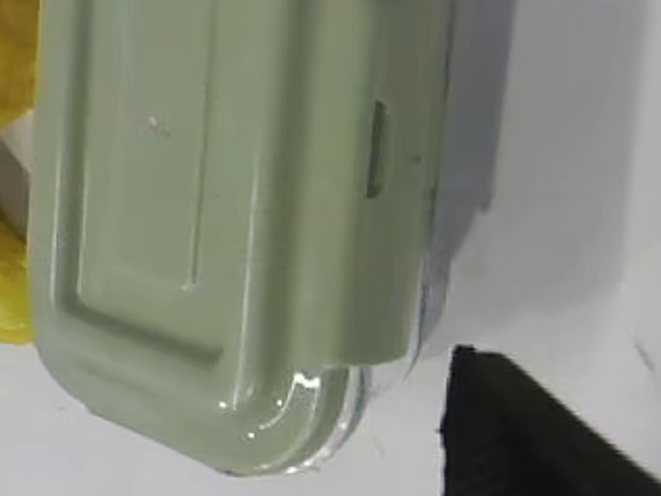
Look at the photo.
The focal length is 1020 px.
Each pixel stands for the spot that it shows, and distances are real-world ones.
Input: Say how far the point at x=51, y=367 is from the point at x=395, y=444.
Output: I'd say 87 millimetres.
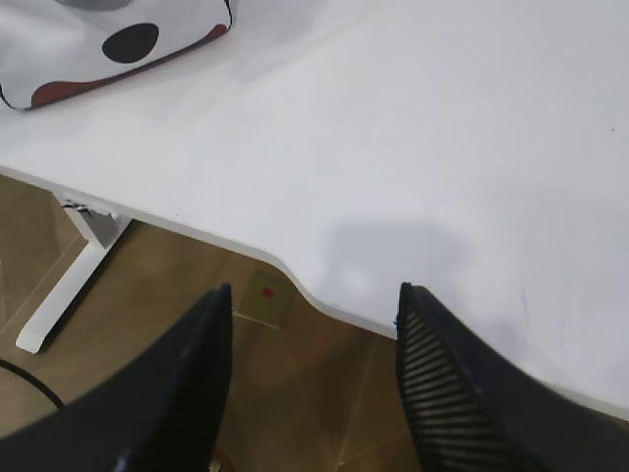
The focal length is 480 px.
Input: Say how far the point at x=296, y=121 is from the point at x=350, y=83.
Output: I'd say 73 millimetres.
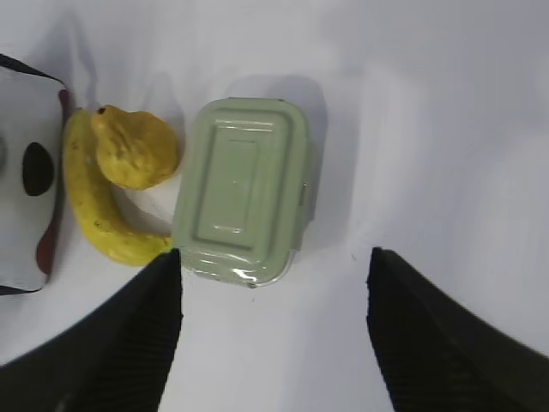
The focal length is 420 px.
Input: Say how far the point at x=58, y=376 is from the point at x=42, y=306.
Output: I'd say 436 millimetres.
